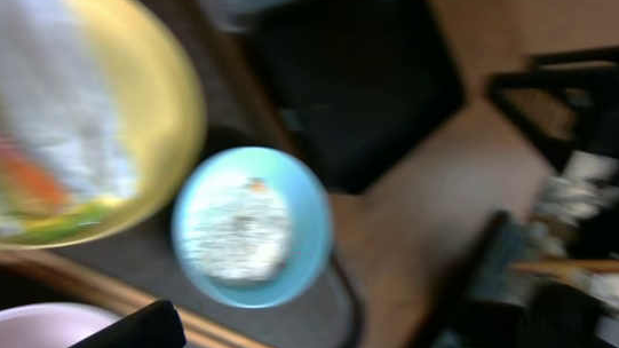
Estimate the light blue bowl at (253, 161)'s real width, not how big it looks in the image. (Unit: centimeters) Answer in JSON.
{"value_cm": 12.5}
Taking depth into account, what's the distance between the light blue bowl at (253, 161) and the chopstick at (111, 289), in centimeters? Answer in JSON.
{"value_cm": 13.3}
